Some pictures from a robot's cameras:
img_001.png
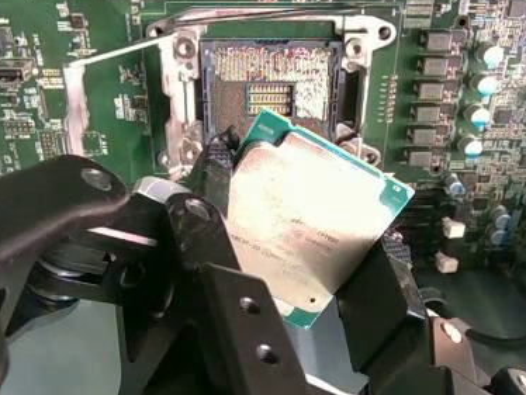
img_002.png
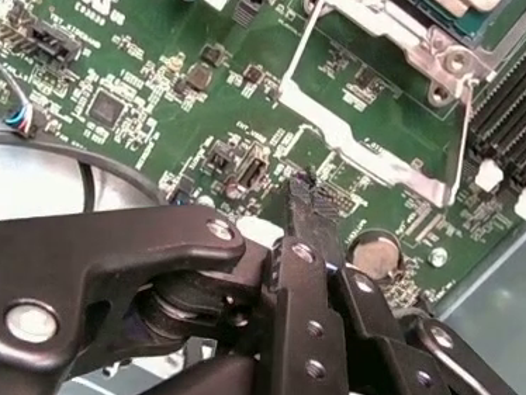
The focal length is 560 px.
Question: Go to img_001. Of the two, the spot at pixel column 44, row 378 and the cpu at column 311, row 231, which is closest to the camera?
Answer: the cpu at column 311, row 231

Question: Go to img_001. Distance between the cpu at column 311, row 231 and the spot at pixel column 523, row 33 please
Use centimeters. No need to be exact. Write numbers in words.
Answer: sixteen centimetres

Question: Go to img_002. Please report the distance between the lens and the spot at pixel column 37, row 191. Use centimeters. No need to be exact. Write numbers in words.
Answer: twenty-four centimetres

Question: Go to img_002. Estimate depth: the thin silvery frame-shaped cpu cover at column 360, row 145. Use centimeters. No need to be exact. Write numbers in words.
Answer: twenty-one centimetres

